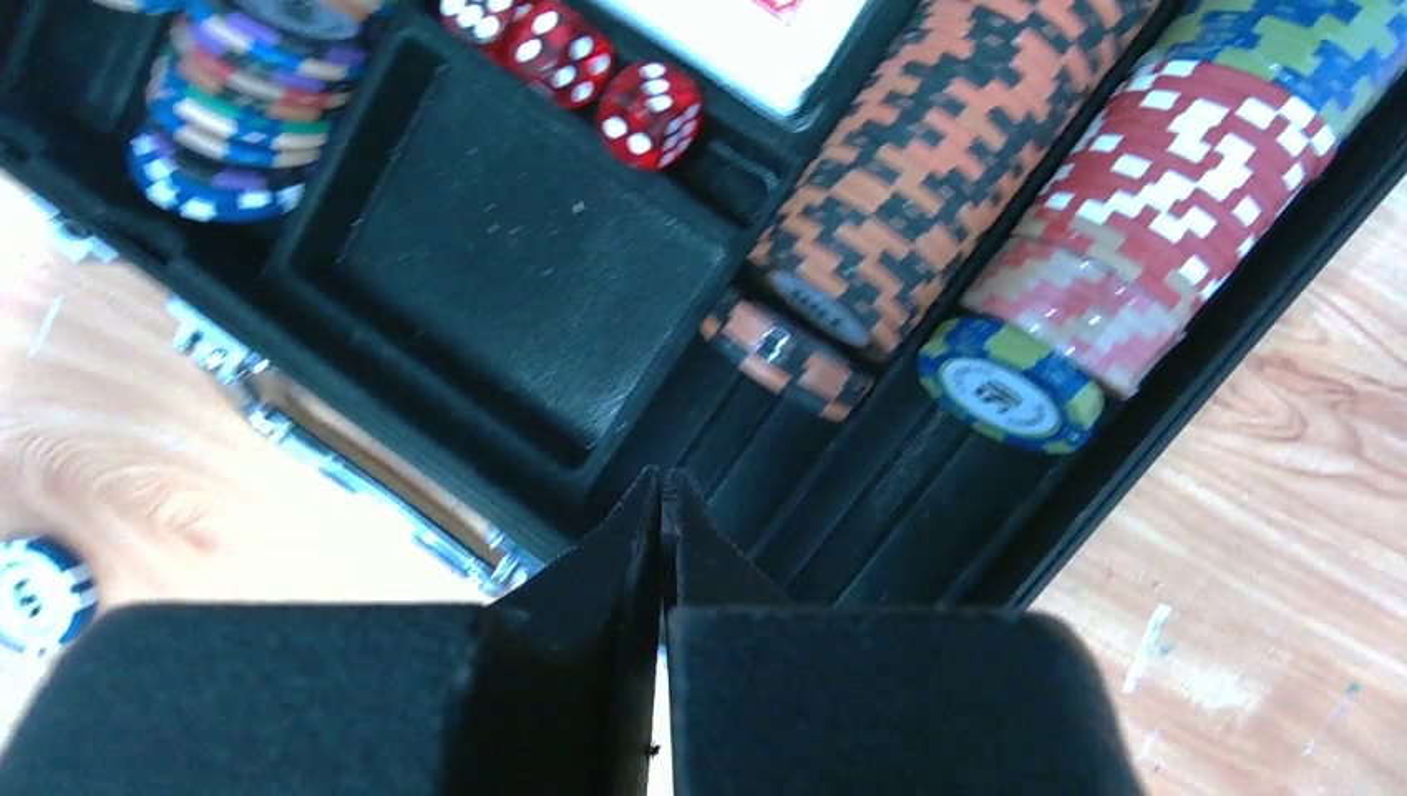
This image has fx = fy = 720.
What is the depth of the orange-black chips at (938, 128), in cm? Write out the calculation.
Physical span ~ 3.7 cm
Edges: (871, 77), (1018, 188)
Apparent span = sqrt((1018 - 871)**2 + (188 - 77)**2) = 184 px
Depth = focal length * physical span / apparent span = 720 * 3.7 / 184 = 14.5 cm
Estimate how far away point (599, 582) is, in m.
0.086
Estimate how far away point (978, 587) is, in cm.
17.0
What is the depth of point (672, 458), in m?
0.193
